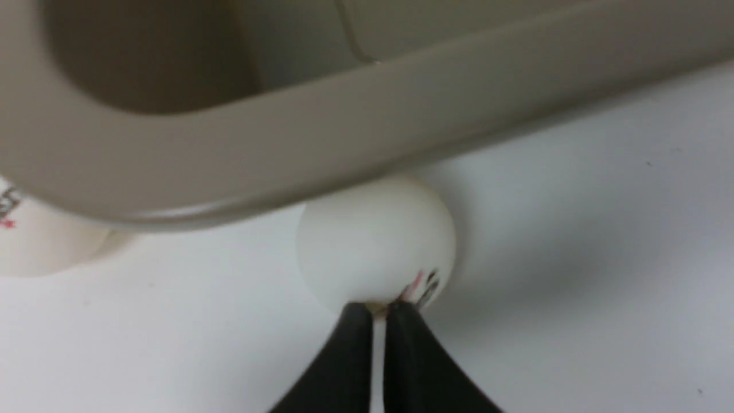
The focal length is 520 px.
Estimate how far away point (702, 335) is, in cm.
14.6
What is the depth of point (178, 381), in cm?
14.5
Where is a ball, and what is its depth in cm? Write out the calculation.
Location: (375, 237)
Edge pixels: (297, 248), (456, 239)
Size in pixels = √((456 - 297)² + (248 - 239)²) = 159 px
Real size ≈ 4.6 cm
Distance = focal length × real size / size in pixels = 520 × 4.6 / 159 = 15.0 cm
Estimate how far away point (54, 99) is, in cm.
7.0
